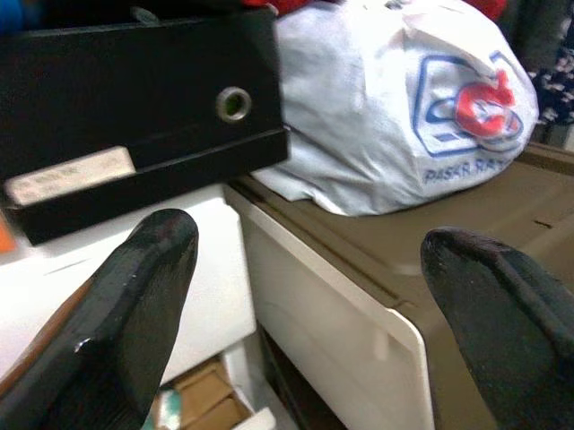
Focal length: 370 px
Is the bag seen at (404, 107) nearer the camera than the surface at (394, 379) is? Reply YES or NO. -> NO
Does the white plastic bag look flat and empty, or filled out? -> Filled out and bulging
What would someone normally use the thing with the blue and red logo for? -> It is a plastic bag, normally used for carrying shopping or other items.
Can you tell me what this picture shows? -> Two dark gripper fingers reach toward a brownish surface with a pale edge, where a white plastic bag with a blue and red logo sits near a black box-like object with a pale label.
